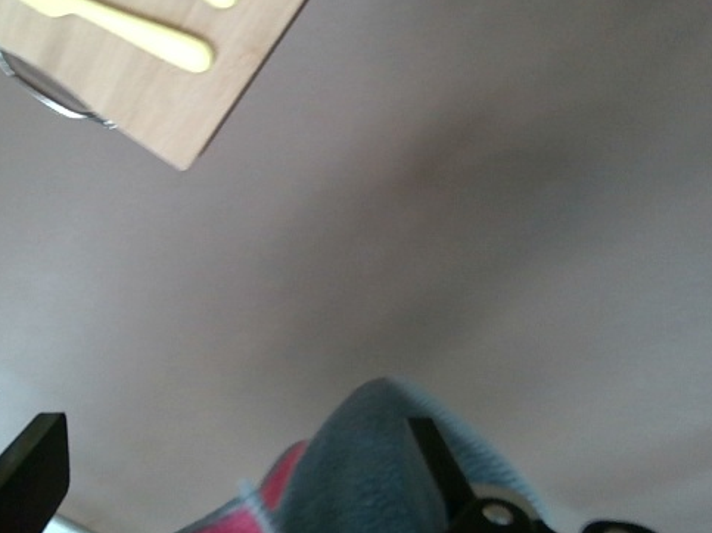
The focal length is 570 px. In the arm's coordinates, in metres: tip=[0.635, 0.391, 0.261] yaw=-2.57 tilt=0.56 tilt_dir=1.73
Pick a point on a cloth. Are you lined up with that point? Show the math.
Cloth: pixel (370, 491)
Going straight down, the gripper lands at: (355, 82)
Gap right in the picture ≈ 0.040 m
Gap up in the picture ≈ -0.025 m
Picture right, in the arm's axes = (cos(yaw), sin(yaw)) = (cos(-2.57), sin(-2.57)) = (-0.841, -0.541)
Picture up, in the arm's axes = (-sin(yaw), cos(yaw)) = (0.541, -0.841)
Move = gap right × picture right + gap up × picture up = 0.040 × (-0.841, -0.541) + (-0.025) × (0.541, -0.841) = (-0.047, -0.001) m
Target = tip + move = (0.635, 0.391) + (-0.047, -0.001) = (0.588, 0.390) m
Length of the move = √((-0.047)² + (-0.001)²) = 0.047 m
Lined up (within 0.02 m)? 0.047 ≥ 0.02, so no
